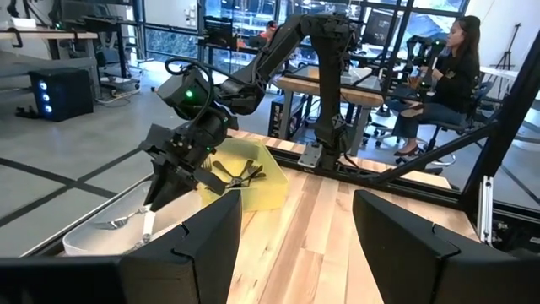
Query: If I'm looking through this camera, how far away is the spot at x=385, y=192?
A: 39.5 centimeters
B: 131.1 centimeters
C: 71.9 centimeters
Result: C: 71.9 centimeters
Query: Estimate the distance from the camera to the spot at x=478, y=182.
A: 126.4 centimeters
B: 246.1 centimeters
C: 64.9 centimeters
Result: C: 64.9 centimeters
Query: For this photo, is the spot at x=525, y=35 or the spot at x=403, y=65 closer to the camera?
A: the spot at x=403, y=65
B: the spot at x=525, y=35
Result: A: the spot at x=403, y=65
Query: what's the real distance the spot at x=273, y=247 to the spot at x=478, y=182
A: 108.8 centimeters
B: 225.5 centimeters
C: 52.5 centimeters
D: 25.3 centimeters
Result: C: 52.5 centimeters
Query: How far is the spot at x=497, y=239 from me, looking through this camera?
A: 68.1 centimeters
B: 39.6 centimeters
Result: A: 68.1 centimeters
